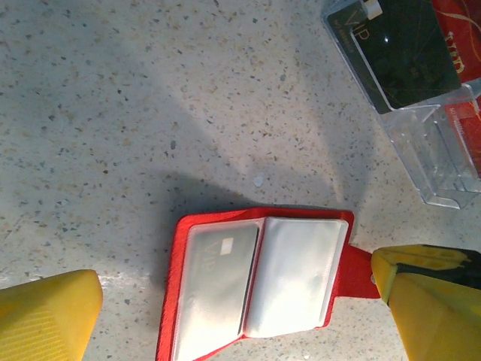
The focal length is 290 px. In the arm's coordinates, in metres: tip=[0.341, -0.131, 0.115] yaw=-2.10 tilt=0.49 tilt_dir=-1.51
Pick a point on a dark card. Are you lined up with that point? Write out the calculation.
Dark card: at (398, 53)
Where the gripper would land: (178, 203)
Gap right in the picture ≈ 0.142 m
Gap up in the picture ≈ 0.096 m
Picture right, in the arm's axes = (cos(yaw), sin(yaw)) = (cos(-2.10), sin(-2.10)) = (-0.505, -0.863)
Picture up, in the arm's axes = (-sin(yaw), cos(yaw)) = (0.863, -0.505)
Move = gap right × picture right + gap up × picture up = 0.142 × (-0.505, -0.863) + 0.096 × (0.863, -0.505) = (0.011, -0.171) m
Target = tip + move = (0.341, -0.131) + (0.011, -0.171) = (0.352, -0.302) m
Distance to move = √(0.011² + (-0.171)²) = 0.171 m
Lined up (within 0.02 m)? 0.171 ≥ 0.02, so no
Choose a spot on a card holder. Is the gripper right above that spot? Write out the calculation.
Card holder: at (255, 279)
Where the gripper would land: (178, 203)
Gap right in the picture ≈ 0.053 m
Gap up in the picture ≈ -0.063 m
Picture right, in the arm's axes = (cos(yaw), sin(yaw)) = (cos(-2.10), sin(-2.10)) = (-0.505, -0.863)
Picture up, in the arm's axes = (-sin(yaw), cos(yaw)) = (0.863, -0.505)
Move = gap right × picture right + gap up × picture up = 0.053 × (-0.505, -0.863) + (-0.063) × (0.863, -0.505) = (-0.081, -0.014) m
Target = tip + move = (0.341, -0.131) + (-0.081, -0.014) = (0.260, -0.145) m
Distance to move = √((-0.081)² + (-0.014)²) = 0.082 m
Lined up (within 0.02 m)? 0.082 ≥ 0.02, so no
